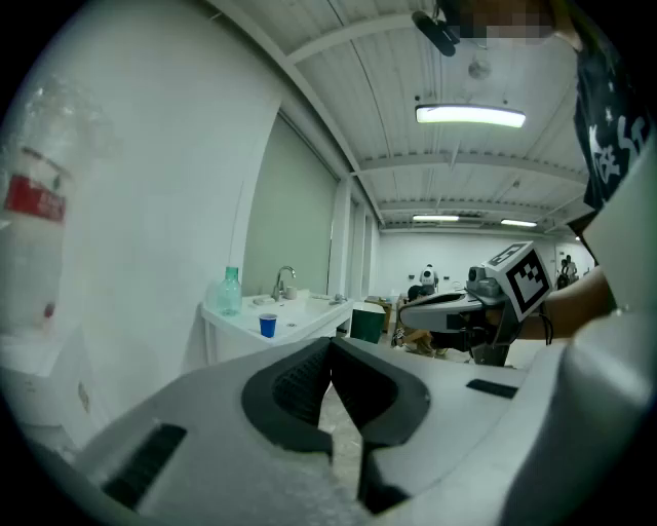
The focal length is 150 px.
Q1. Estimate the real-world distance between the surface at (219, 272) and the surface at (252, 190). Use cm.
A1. approximately 55.9 centimeters

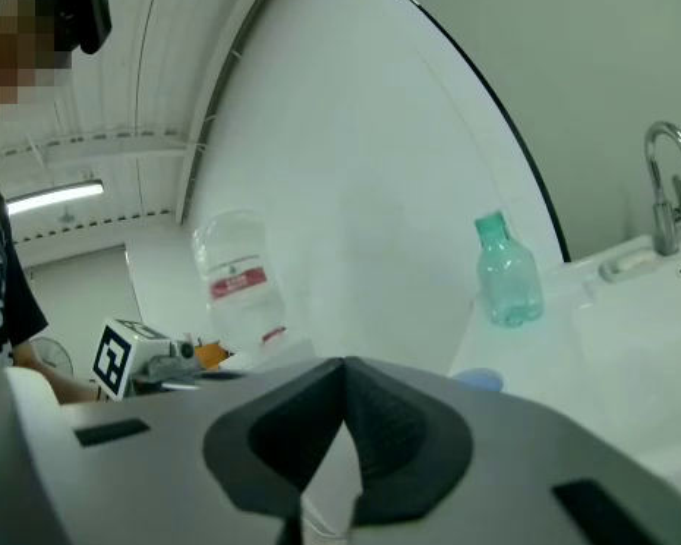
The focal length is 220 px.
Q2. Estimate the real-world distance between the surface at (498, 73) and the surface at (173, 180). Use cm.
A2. approximately 348.8 centimeters

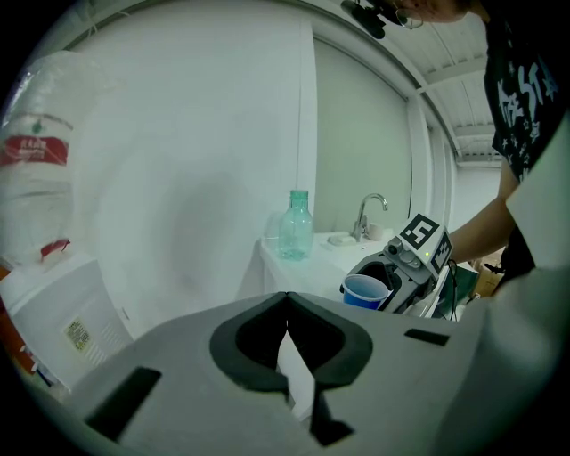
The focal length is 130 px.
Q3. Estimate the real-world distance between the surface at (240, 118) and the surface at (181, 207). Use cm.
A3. approximately 42.9 centimeters

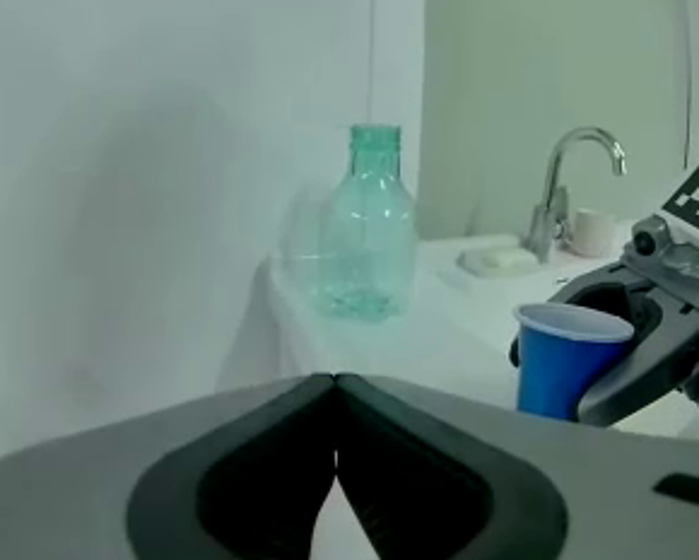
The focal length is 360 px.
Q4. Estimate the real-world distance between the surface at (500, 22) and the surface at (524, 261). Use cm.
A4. approximately 59.2 centimeters

